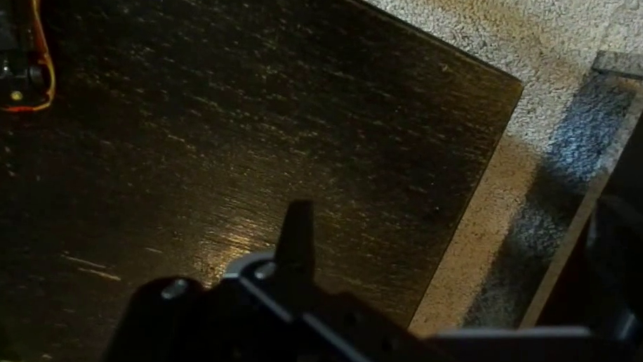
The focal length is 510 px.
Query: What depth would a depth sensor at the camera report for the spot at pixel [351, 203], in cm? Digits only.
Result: 31.6
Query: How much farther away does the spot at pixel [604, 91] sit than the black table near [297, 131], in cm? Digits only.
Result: 47.3
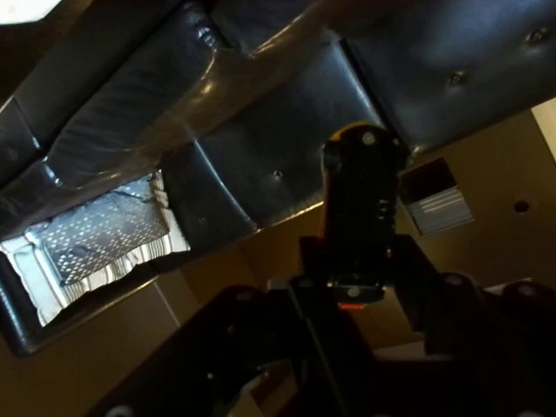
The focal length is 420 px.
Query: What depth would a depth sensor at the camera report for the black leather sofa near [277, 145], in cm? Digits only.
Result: 128.9
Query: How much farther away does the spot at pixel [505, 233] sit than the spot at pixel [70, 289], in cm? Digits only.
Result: 170.9
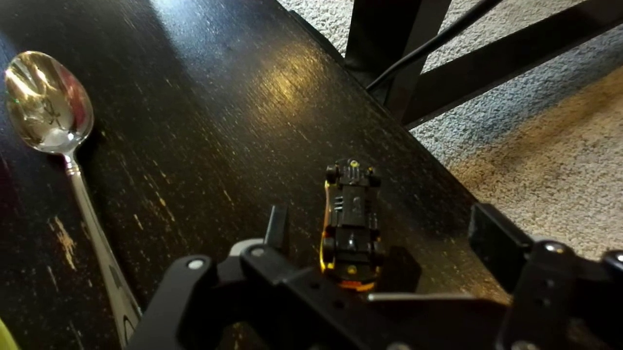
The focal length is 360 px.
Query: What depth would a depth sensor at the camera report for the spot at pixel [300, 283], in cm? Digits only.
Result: 9.5
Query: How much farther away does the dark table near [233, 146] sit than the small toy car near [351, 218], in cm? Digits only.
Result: 4.0
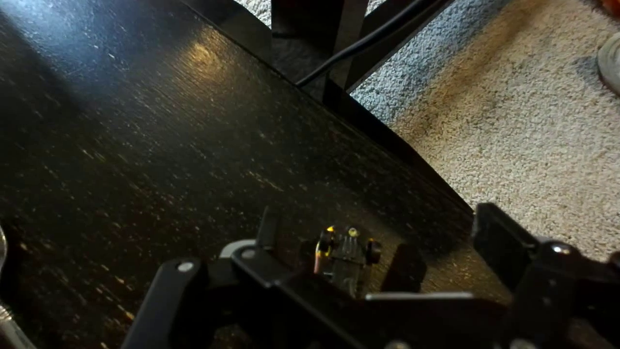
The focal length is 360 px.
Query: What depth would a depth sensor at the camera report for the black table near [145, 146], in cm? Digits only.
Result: 19.7
